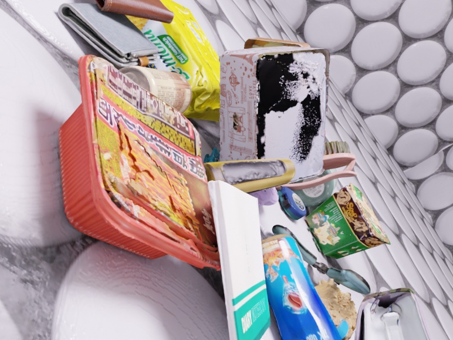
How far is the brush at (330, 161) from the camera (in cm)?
94.7
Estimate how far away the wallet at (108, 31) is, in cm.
68.3
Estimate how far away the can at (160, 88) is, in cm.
65.2
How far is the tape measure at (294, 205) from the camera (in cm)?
93.2
